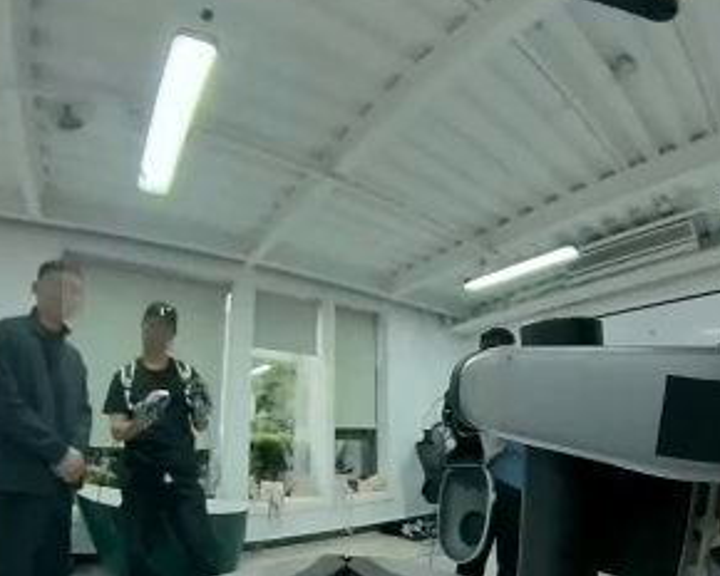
Measured from the camera, the closer of pixel (604, 237) and pixel (396, 306) is pixel (604, 237).
Pixel (63, 122) sits 182 cm from the camera.
Pixel (381, 381) appears at a camera distance of 391 cm.
From the lens, pixel (227, 48) is about 170 cm away.
The real-world distance between pixel (182, 180) and pixel (463, 184) is approximately 205 cm.
The camera is separated from pixel (182, 180) by 257 cm.
